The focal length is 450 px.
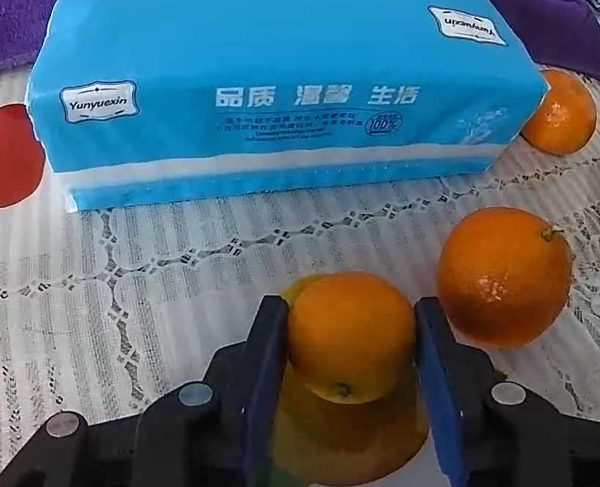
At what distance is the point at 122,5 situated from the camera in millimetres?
103

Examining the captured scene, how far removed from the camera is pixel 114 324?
0.122 metres

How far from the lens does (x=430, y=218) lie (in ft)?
0.513

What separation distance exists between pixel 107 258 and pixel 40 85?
0.058 m

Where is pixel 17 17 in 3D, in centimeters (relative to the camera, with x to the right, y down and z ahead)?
(-12.2, -8.9, 14.4)

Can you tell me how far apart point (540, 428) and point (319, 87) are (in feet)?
0.300

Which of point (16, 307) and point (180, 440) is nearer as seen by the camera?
point (180, 440)

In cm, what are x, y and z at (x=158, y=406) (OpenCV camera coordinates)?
(-2.6, 3.0, 7.6)

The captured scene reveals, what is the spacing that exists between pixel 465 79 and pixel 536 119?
3.03 inches

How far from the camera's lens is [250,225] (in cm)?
14.5

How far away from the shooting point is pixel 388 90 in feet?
0.373

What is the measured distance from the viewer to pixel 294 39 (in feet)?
0.349

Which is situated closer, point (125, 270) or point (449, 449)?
point (449, 449)

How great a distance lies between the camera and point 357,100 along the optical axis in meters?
0.115

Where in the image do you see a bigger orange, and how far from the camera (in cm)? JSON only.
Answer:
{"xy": [504, 277], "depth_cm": 11.1}

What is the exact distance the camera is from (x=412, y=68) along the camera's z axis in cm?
11.1

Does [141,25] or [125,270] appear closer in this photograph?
[141,25]

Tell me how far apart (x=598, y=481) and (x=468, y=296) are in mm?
65

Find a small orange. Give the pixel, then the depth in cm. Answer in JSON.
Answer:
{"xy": [351, 320], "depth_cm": 10.2}
